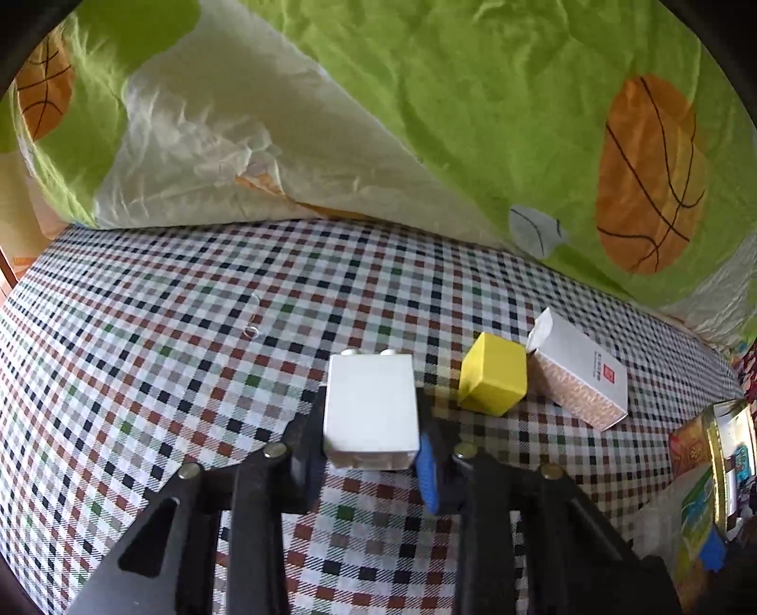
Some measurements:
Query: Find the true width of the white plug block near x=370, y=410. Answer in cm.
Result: 3.1 cm.
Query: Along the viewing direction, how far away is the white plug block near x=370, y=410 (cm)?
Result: 9.4 cm.
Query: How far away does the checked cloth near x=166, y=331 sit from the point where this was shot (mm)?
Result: 136 mm.
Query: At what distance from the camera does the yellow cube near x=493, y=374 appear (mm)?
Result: 118 mm.
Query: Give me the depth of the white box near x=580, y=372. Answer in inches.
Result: 5.1 in.
